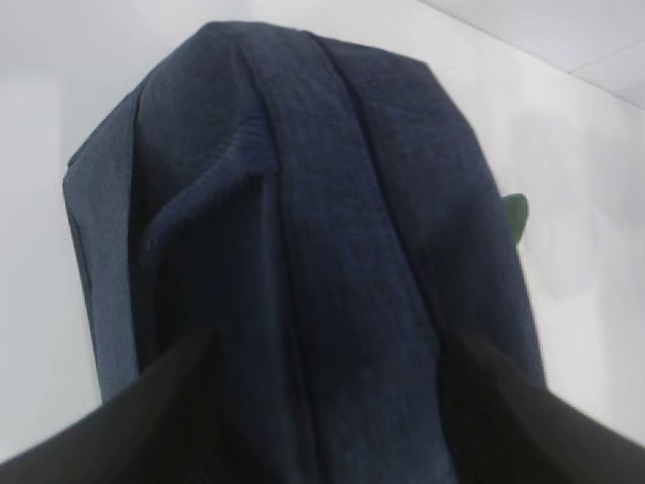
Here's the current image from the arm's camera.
What's the lateral misalignment of the cucumber near (516,214) relative to the jaws (centimetres)? Close to 17.3 centimeters to the right.
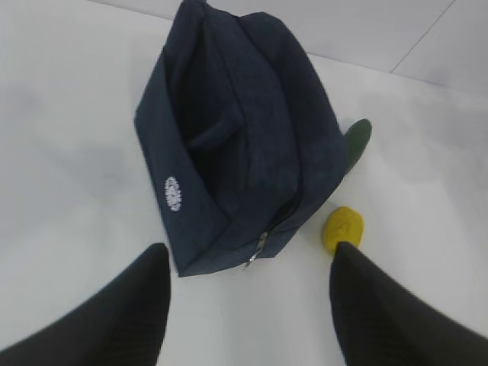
What's the lateral misalignment of the lemon near (343,226) relative to the jaws (centimetres)? Close to 11.9 centimeters to the right.
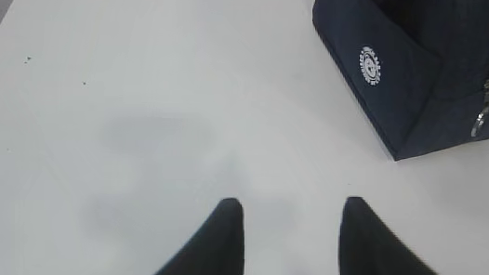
What's the lateral misalignment of the small round white logo near (368,63) relative to the jaws (centimetres)? Close to 7.1 centimeters to the right.
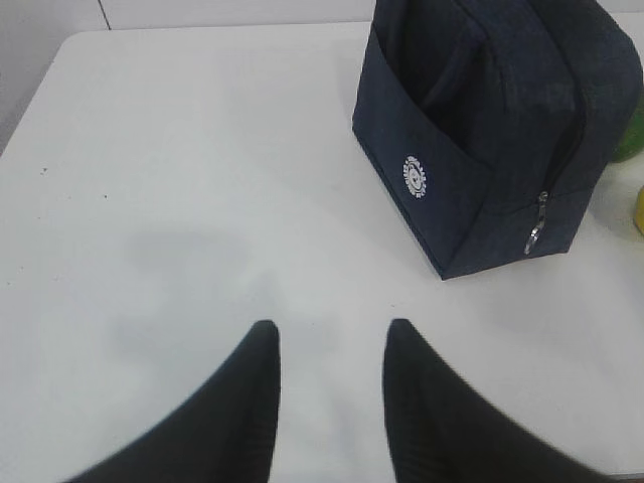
What's the lateral misalignment of the bag near (493,131) relative to the jaws (centimetres)? Close to 10.3 centimeters to the right.
